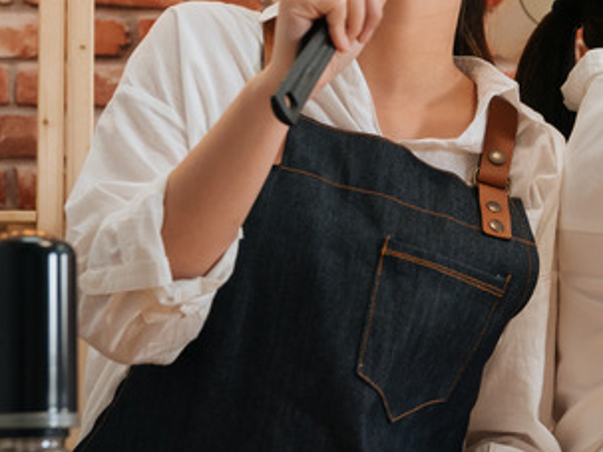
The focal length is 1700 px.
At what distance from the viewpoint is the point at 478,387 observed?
4.99 ft

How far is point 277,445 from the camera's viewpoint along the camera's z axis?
4.58ft

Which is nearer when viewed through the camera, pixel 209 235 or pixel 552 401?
pixel 209 235

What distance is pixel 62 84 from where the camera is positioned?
2068 mm

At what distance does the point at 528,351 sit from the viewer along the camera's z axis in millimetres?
1533

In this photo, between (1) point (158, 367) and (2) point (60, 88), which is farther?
(2) point (60, 88)

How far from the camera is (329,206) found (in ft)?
4.78

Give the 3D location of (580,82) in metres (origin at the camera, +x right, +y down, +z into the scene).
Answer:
(0.27, -0.14, 1.65)

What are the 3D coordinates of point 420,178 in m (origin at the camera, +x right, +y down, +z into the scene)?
(0.10, -0.04, 1.50)

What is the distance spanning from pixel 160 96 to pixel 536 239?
1.19 ft

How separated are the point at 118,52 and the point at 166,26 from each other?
0.95 m

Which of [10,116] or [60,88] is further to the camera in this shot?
[10,116]

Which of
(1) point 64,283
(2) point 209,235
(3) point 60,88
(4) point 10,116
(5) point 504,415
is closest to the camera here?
(1) point 64,283

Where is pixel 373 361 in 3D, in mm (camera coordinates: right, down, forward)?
(60, 113, 1427)

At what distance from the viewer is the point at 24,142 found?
8.15 ft

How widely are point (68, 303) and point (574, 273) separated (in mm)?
918

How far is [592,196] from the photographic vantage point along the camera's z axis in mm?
1544

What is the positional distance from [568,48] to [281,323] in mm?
593

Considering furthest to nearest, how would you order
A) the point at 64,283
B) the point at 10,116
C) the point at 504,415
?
the point at 10,116
the point at 504,415
the point at 64,283

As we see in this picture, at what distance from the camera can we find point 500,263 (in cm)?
149

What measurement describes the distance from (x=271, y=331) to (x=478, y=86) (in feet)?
1.22

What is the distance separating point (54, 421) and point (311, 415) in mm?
695

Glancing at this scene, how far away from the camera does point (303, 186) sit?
1.46 metres
